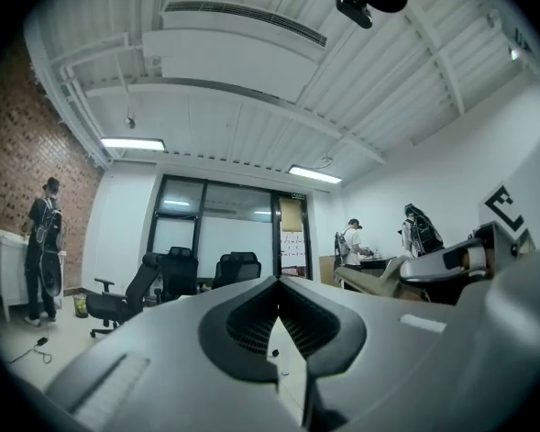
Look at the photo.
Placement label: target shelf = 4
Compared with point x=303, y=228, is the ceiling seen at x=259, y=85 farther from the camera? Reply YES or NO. NO
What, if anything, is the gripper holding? The gripper doesn't appear to be holding anything.
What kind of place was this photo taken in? It was taken indoors, in an office-like or workshop-like room with a brick wall on one side.
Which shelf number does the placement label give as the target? The placement label gives shelf 4 as the target.
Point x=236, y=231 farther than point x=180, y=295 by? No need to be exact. 1.4 m
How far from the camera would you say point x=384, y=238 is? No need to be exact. 2.3 m
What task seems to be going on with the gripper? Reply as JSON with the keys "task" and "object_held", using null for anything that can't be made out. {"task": null, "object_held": null}
